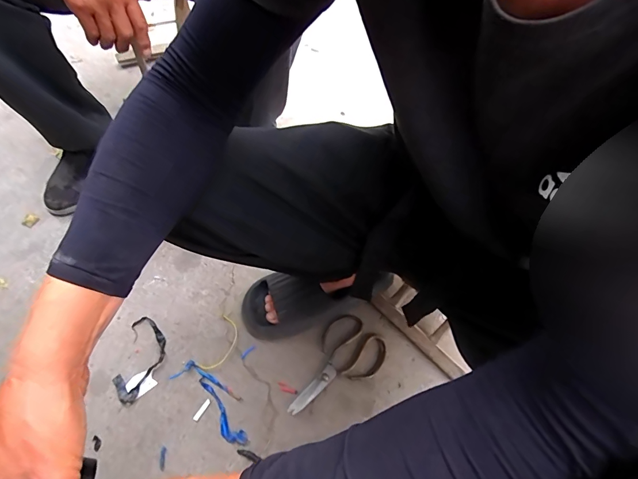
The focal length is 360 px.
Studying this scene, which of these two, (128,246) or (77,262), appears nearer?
(77,262)

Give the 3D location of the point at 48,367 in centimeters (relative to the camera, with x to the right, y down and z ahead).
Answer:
(-17.6, 8.3, 22.1)

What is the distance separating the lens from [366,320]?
2.278ft

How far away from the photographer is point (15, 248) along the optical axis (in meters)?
0.72

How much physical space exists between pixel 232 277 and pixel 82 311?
0.48 m

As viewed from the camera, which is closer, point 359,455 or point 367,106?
point 359,455

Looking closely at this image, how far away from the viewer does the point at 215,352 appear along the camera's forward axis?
633 mm

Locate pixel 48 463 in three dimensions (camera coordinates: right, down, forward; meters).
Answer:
(-0.170, 0.140, 0.213)

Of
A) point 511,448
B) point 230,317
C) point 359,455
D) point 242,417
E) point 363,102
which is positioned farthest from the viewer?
point 363,102

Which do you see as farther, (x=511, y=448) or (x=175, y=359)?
(x=175, y=359)

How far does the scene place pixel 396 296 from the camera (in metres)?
0.71

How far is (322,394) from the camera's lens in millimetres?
610

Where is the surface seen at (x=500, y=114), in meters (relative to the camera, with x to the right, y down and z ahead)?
(0.116, -0.080, 0.243)

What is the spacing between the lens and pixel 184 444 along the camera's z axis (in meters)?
0.55

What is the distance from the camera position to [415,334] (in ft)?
2.22

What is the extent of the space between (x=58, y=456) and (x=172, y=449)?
38.0 cm

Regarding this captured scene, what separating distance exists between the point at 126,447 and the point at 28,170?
701 millimetres

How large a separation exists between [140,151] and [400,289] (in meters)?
0.55

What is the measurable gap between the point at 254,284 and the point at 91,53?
3.291 ft

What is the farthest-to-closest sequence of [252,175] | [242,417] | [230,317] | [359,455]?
[230,317]
[242,417]
[252,175]
[359,455]

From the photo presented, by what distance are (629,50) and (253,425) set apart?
608 mm

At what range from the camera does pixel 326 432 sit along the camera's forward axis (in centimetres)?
58.9

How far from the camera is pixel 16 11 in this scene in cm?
53.6
